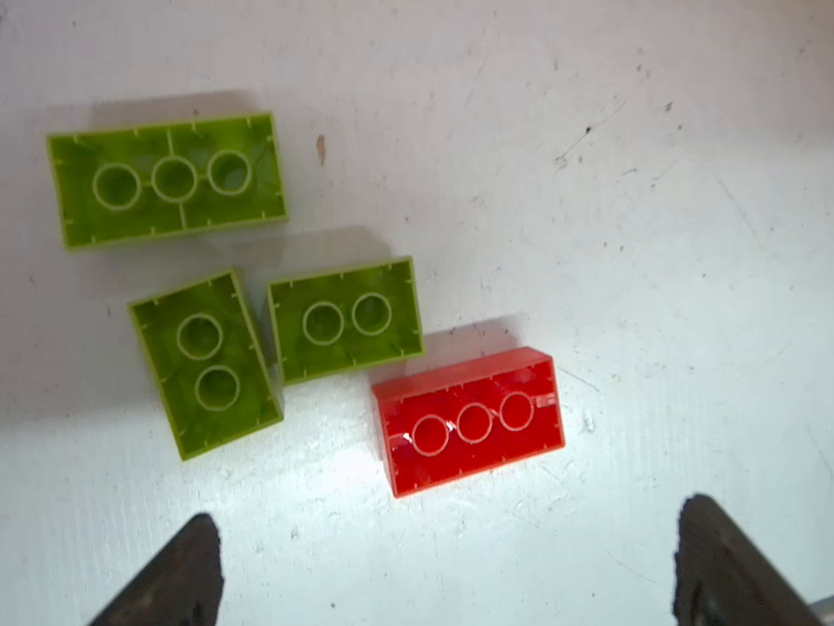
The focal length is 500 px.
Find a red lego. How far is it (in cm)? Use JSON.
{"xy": [473, 416], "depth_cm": 17.6}
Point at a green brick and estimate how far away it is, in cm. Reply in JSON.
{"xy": [192, 176], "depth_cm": 15.6}
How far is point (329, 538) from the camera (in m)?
0.186
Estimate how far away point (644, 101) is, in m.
0.211
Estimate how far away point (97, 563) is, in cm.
16.9
